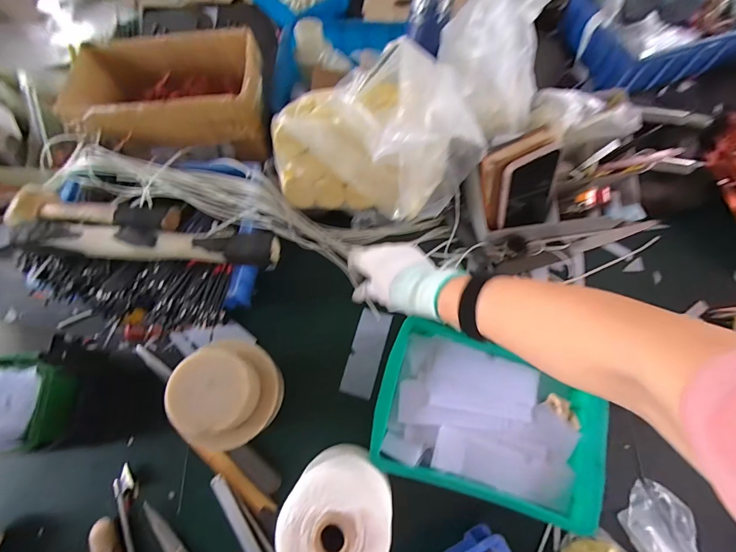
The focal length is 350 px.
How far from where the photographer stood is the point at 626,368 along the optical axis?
0.223 metres

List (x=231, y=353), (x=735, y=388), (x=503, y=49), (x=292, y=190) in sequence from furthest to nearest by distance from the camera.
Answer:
(x=292, y=190) > (x=503, y=49) > (x=231, y=353) > (x=735, y=388)

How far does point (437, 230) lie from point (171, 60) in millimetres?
485

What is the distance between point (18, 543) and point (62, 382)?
0.212m

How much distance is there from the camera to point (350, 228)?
0.554m

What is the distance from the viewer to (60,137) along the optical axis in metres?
0.533

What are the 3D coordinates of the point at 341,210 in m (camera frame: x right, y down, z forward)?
(-0.041, -0.100, 0.540)

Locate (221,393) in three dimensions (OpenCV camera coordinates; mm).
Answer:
(-139, 112, 336)

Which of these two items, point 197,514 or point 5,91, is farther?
point 5,91

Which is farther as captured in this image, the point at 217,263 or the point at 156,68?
the point at 156,68

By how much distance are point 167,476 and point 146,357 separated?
0.537 feet

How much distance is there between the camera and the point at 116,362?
1.594 ft

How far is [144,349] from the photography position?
510 millimetres

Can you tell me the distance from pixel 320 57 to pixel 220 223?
1.028 feet

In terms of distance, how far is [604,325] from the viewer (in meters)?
0.239

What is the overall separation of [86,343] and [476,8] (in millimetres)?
680

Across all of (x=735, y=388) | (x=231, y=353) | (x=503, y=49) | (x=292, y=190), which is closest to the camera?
(x=735, y=388)

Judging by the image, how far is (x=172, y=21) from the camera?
29.44 inches

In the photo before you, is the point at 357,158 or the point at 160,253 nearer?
the point at 160,253

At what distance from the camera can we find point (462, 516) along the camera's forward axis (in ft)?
1.560

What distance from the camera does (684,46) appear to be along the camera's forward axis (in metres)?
0.592

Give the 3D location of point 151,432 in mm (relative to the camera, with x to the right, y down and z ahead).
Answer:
(-297, 215, 482)

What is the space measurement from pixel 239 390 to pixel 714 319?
0.632 meters
